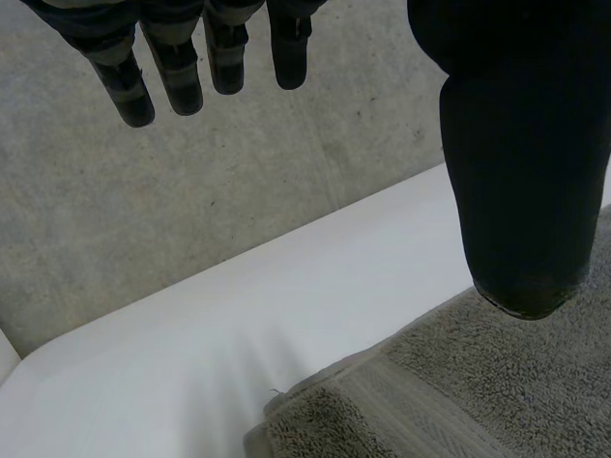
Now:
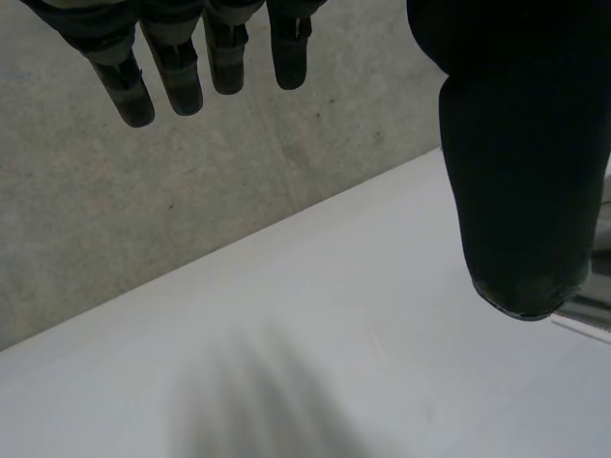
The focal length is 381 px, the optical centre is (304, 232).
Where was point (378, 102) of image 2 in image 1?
[419, 100]
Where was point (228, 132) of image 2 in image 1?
[270, 130]
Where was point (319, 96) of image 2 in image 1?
[360, 94]
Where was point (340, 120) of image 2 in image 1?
[381, 118]
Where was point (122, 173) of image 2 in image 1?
[167, 170]
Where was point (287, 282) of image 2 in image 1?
[332, 280]
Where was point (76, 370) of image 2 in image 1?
[127, 360]
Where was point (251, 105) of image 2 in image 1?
[293, 103]
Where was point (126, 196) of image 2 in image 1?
[170, 192]
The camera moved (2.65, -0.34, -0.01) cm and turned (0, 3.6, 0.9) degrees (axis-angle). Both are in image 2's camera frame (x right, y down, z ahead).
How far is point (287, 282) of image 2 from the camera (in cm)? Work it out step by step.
Match in image 1: (332, 280)
Lens distortion: small
Without the rotation = (332, 280) rotated by (0, -3.6, -0.9) degrees = (309, 280)
Parallax in x = 309 − 287 = 22 px
Pixels from centre = 309 − 304 = 5 px
Depth = (focal length × move right − pixels from centre × move ahead) ÷ parallax = (381 × 2.65 − 5 × (-0.01)) ÷ 22 = (1009.65 − (-0.05)) ÷ 22 = 1009.7 ÷ 22 = 45.9 cm
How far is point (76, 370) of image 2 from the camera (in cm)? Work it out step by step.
Match in image 1: (127, 360)
Lens distortion: small
Without the rotation = (127, 360) rotated by (0, -3.6, -0.9) degrees = (99, 367)
Parallax in x = 99 − 76 = 23 px
Pixels from centre = 99 − 304 = -205 px
Depth = (focal length × move right − pixels from centre × move ahead) ÷ parallax = (381 × 2.65 − (-205) × (-0.01)) ÷ 23 = (1009.65 − 2.05) ÷ 23 = 1007.6 ÷ 23 = 43.8 cm
